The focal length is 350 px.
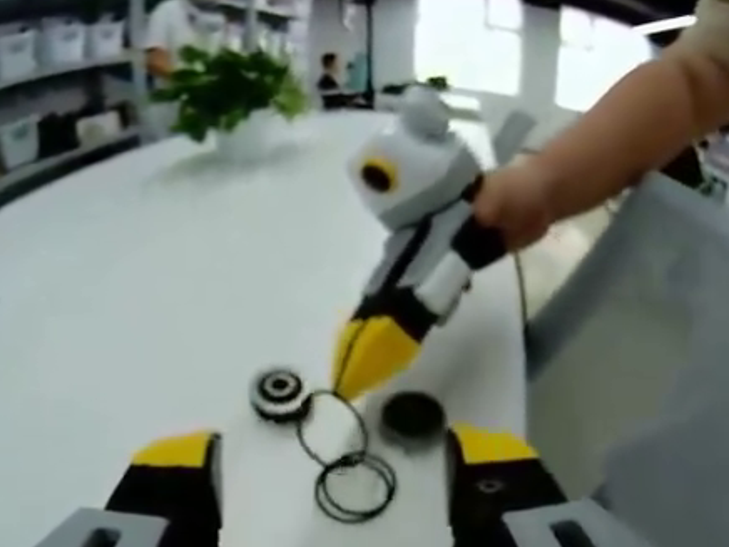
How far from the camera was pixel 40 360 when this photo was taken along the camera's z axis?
22.4 cm

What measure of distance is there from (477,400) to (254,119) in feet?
2.458

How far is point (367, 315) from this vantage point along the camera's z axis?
0.702ft

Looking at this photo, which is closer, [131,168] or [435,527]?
[435,527]

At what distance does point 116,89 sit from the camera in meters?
1.974

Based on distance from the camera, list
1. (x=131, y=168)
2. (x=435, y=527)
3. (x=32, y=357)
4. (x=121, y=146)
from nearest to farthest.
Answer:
1. (x=435, y=527)
2. (x=32, y=357)
3. (x=131, y=168)
4. (x=121, y=146)

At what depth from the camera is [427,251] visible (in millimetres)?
200

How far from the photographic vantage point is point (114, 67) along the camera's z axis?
1.853 metres

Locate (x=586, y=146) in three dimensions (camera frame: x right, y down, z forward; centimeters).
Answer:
(18.2, -10.0, 23.3)

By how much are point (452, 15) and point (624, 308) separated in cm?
520.3

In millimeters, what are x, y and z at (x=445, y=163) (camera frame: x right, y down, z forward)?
(48, -64, 197)

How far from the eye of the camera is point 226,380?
24.8cm

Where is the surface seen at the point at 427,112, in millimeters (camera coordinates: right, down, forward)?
(40, -97, 198)

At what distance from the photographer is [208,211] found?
52.7 centimetres

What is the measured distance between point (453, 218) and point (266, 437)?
7.17 inches

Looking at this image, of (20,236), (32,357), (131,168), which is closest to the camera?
(32,357)

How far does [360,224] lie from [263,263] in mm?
160

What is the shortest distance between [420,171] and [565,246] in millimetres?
2620

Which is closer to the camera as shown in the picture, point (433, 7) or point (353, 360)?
point (353, 360)

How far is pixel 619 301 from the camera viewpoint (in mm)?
244

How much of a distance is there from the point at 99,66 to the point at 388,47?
3.921 meters

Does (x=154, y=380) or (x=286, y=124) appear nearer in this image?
(x=154, y=380)

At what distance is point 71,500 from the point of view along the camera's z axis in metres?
0.133
